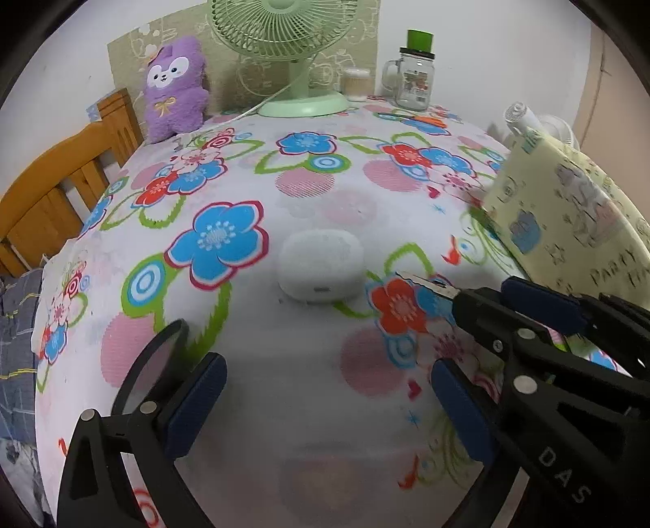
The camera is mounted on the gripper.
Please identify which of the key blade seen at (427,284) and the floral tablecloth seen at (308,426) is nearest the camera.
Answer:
floral tablecloth
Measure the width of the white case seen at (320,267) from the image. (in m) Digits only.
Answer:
0.05
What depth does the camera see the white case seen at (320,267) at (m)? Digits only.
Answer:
0.13
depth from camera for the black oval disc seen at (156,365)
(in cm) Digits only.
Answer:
10
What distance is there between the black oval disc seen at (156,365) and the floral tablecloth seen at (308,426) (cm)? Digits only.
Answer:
8
